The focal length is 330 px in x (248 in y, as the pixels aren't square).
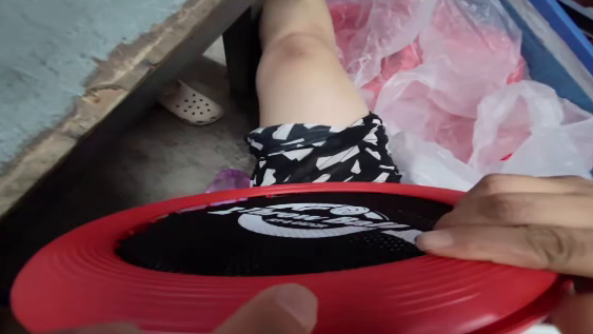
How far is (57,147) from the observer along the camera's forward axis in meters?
0.256

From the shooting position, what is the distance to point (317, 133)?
0.395 metres

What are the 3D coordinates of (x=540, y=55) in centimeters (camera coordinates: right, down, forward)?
(60.3, -36.5, 76.1)

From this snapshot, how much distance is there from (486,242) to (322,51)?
396 millimetres

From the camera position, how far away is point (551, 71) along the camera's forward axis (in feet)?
2.533

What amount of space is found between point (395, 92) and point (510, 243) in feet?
1.466

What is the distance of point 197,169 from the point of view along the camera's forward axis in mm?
936

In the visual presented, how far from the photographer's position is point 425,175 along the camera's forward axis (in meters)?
0.388

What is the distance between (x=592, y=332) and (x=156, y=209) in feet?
0.942

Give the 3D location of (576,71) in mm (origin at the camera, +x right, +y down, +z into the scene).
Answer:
(650, -292, 707)

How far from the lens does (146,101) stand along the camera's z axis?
31.3 cm

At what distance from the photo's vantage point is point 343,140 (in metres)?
0.393

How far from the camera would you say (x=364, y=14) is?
22.83 inches

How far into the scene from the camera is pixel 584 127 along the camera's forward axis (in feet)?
1.707

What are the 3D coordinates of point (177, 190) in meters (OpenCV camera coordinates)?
(-0.313, 0.083, 0.926)
